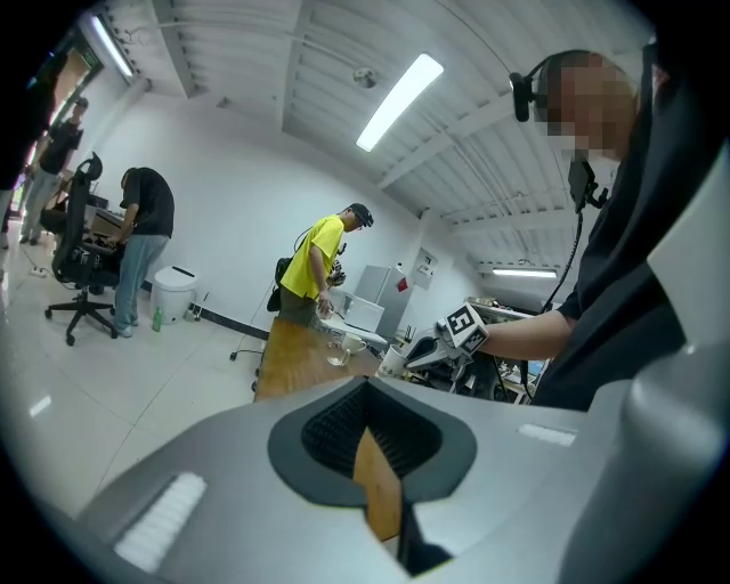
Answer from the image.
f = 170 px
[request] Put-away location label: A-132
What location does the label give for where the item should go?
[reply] The label gives the location A-132.
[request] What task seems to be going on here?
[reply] People seem to be using hand-held grippers to handle things on a table.
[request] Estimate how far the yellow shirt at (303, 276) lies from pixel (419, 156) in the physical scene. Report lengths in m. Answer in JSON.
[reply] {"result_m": 1.89}
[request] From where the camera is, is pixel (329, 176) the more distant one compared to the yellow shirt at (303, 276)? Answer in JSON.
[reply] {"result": true}
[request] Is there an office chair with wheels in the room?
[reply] Yes, on the left.
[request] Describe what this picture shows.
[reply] A fisheye view of a white-walled room where several people stand near tables and a desk, with a grey gripper in the foreground and a person wearing head gear on the right.
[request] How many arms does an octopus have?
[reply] An octopus has eight arms.
